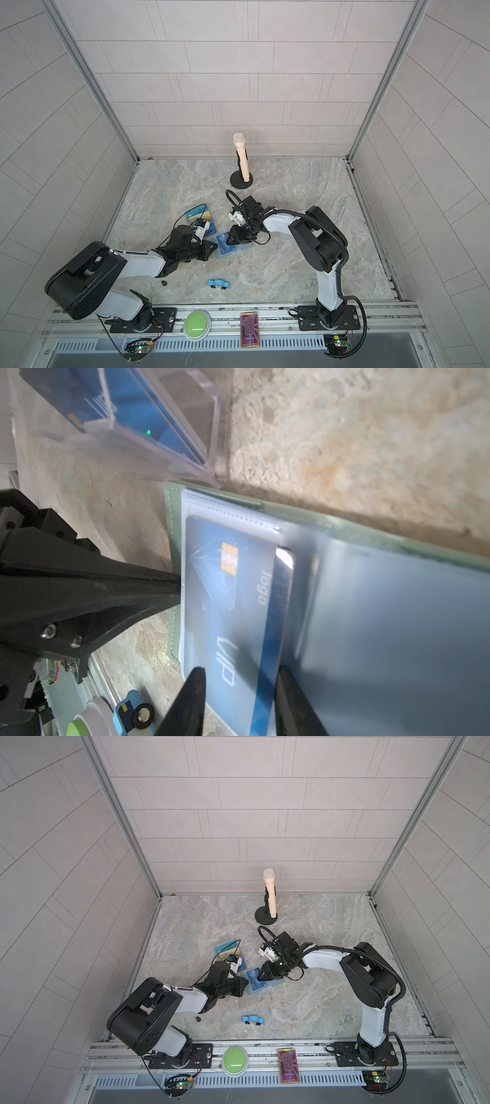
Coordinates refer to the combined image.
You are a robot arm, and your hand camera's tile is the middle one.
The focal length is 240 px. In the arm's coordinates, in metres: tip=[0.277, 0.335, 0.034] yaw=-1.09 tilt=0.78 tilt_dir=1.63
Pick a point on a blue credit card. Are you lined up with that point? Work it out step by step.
Blue credit card: at (226, 608)
Going straight down, the gripper lands at: (242, 673)
Gap right in the image ≈ -0.007 m
Gap up in the image ≈ 0.025 m
Image right, in the arm's axes = (cos(yaw), sin(yaw)) = (cos(-1.09), sin(-1.09)) = (0.462, -0.887)
Image up, in the arm's axes = (-sin(yaw), cos(yaw)) = (0.887, 0.462)
Move = gap right · image right + gap up · image up = -0.007 · (0.462, -0.887) + 0.025 · (0.887, 0.462) = (0.019, 0.018) m
Goal = tip + move = (0.277, 0.335) + (0.019, 0.018) = (0.296, 0.353) m
Distance to move = √(0.019² + 0.018²) = 0.026 m
Lined up (within 0.02 m)? 0.026 ≥ 0.02, so no
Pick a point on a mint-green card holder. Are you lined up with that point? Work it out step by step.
Mint-green card holder: at (172, 518)
Going straight down, the gripper lands at: (242, 673)
Gap right in the image ≈ -0.059 m
Gap up in the image ≈ 0.055 m
Image right, in the arm's axes = (cos(yaw), sin(yaw)) = (cos(-1.09), sin(-1.09)) = (0.462, -0.887)
Image up, in the arm's axes = (-sin(yaw), cos(yaw)) = (0.887, 0.462)
Move = gap right · image right + gap up · image up = -0.059 · (0.462, -0.887) + 0.055 · (0.887, 0.462) = (0.022, 0.078) m
Goal = tip + move = (0.277, 0.335) + (0.022, 0.078) = (0.299, 0.413) m
Distance to move = √(0.022² + 0.078²) = 0.081 m
Lined up (within 0.02 m)? 0.081 ≥ 0.02, so no
